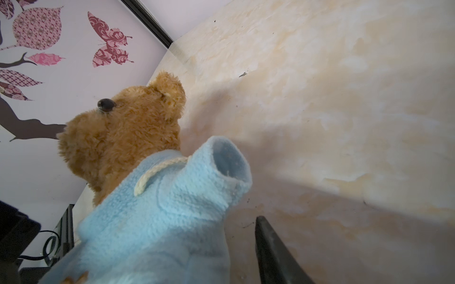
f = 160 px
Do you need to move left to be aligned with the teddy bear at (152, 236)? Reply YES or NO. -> YES.
